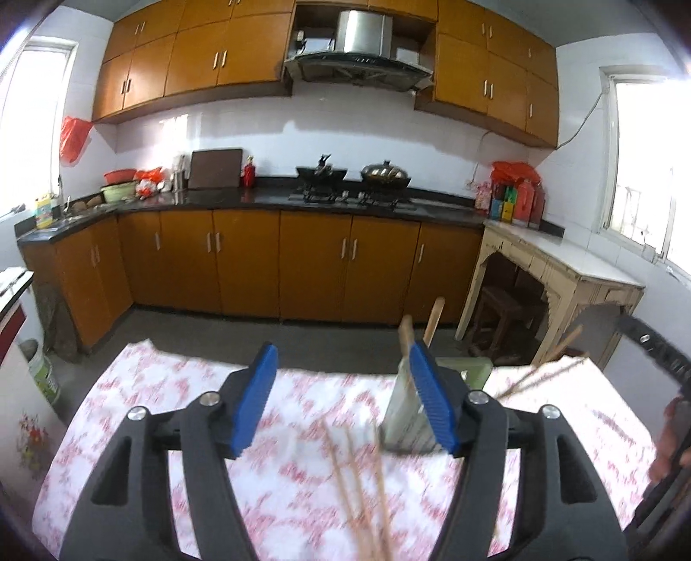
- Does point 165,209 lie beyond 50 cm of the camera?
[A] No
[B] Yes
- [B]
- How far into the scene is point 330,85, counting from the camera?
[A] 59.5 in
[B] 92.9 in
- [A]
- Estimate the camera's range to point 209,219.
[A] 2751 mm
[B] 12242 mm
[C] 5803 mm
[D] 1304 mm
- [D]
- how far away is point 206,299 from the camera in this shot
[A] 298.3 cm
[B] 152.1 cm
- [B]
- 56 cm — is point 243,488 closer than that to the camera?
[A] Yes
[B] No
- [A]
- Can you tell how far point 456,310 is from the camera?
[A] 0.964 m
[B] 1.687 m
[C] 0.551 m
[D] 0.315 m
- [B]
